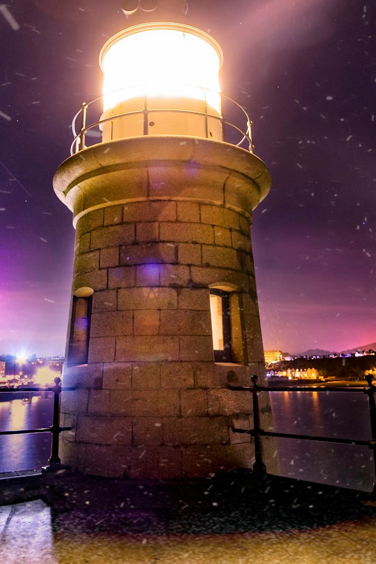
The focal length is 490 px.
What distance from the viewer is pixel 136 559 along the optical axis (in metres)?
3.56

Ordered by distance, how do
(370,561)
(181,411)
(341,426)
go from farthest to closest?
(341,426) → (181,411) → (370,561)

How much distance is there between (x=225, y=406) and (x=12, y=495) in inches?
108

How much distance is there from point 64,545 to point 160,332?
3.04 meters

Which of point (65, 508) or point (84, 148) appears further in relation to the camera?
point (84, 148)

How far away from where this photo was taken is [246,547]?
3.83 metres

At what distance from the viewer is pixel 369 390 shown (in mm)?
5068

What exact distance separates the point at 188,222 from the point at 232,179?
0.96m

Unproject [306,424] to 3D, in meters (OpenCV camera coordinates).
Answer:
(18.86, 22.42, 83.02)

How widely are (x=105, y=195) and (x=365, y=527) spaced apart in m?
5.00

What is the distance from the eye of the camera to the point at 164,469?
6245mm

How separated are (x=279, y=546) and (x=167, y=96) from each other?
5.78 m

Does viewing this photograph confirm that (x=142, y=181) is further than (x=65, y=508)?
Yes

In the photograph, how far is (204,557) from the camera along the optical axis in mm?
3627

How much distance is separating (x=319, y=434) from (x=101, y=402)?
228 feet

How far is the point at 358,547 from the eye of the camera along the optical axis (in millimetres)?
3801

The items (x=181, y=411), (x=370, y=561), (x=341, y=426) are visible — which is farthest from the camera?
(x=341, y=426)

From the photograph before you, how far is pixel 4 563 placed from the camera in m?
3.46

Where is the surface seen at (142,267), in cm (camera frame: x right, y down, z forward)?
(-63, -23, 666)

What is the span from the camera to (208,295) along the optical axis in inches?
268

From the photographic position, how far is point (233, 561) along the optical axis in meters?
3.57

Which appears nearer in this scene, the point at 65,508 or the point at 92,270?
the point at 65,508

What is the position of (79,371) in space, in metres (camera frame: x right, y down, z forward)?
(-1.55, 1.23, 7.05)
